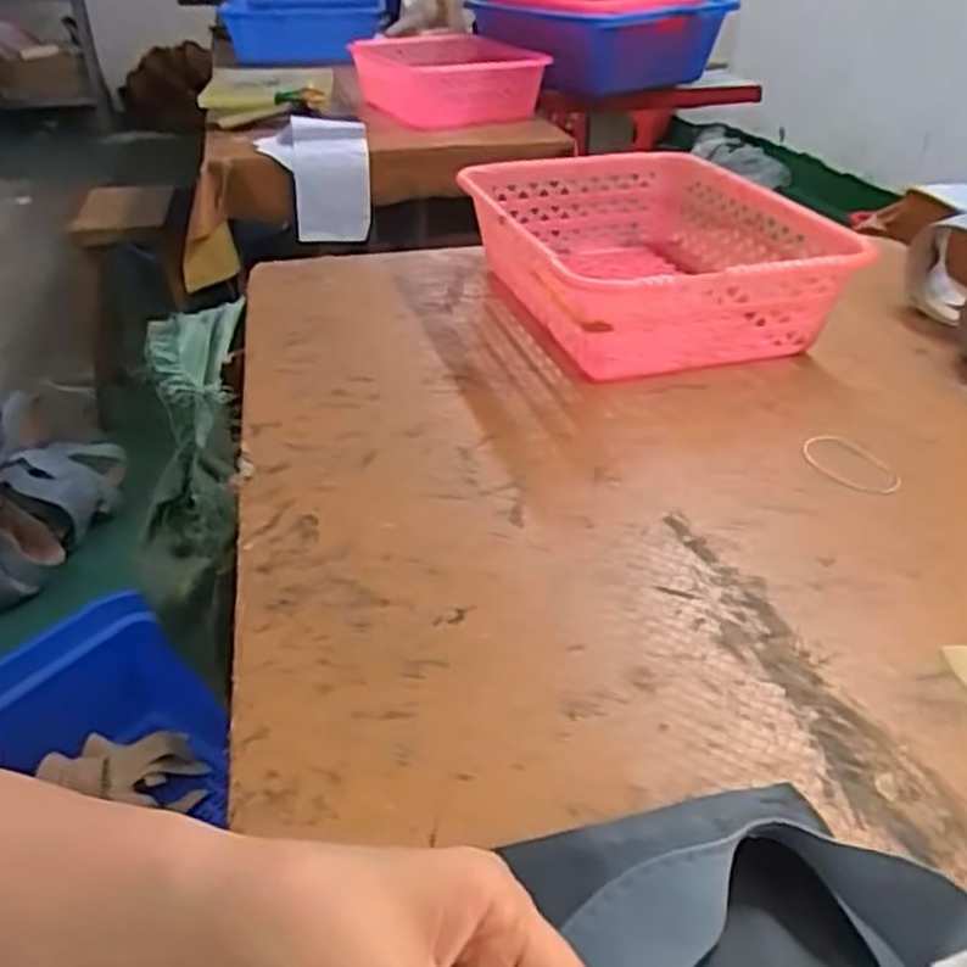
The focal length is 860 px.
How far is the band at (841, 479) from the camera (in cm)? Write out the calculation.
Endpoints: (806, 439), (895, 493)
Actual span ~ 8.8 cm
Span in the image = sqrt((895 - 806)**2 + (493 - 439)**2) = 104 px
Distance = focal length * actual span / span in the image = 860 * 8.8 / 104 = 72.8 cm
